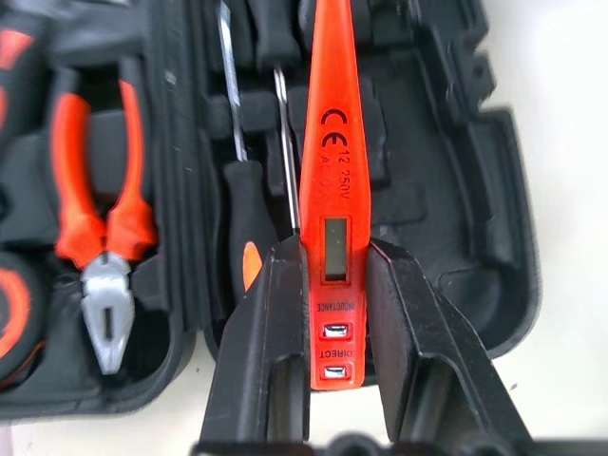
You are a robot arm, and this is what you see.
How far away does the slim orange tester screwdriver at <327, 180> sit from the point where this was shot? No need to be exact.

About 86 mm from the camera.

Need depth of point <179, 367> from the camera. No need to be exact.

The depth is 161 mm.

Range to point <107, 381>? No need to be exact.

I'd estimate 161 mm.

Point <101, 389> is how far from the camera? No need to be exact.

Depth: 159 mm.

